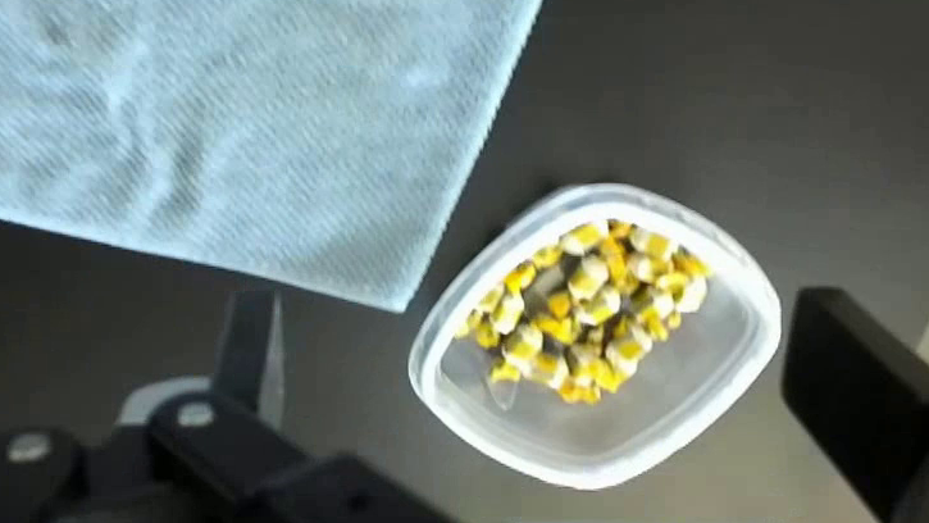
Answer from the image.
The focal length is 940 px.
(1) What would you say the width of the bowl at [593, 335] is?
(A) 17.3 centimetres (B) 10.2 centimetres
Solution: (A)
